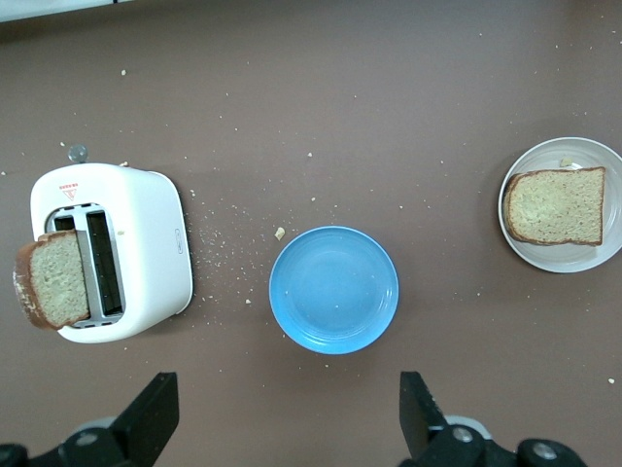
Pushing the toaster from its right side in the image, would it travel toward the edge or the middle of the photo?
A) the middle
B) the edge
B
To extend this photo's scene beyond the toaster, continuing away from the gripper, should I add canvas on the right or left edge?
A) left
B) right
A
